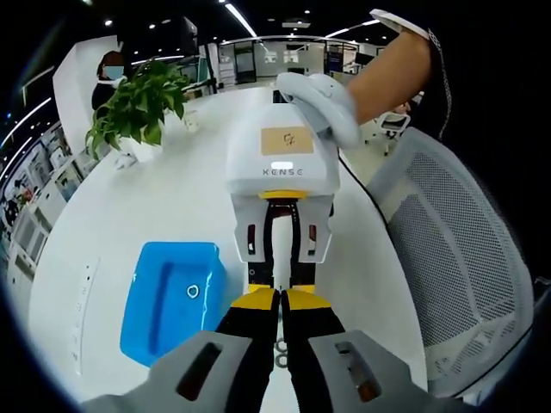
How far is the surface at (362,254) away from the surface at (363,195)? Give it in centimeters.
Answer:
It comes to 13.3 centimeters.
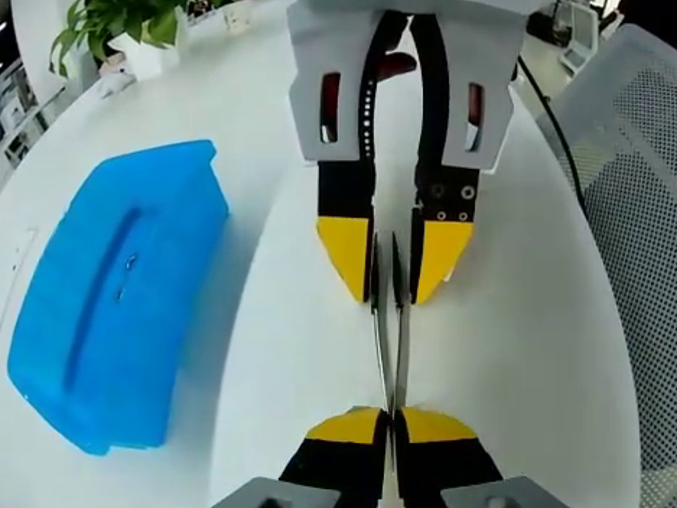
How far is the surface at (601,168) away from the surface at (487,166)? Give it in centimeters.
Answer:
It comes to 20.4 centimeters.
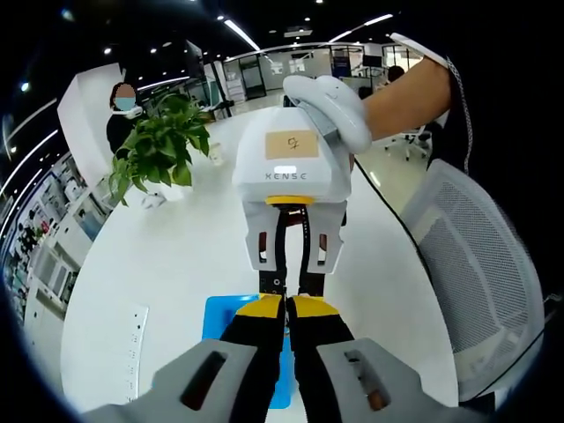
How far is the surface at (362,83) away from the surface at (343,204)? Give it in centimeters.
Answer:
It comes to 526.3 centimeters.
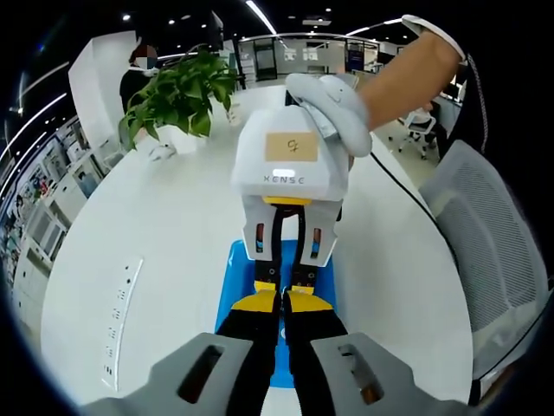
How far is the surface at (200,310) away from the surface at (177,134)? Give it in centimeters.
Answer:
It comes to 51.5 centimeters.
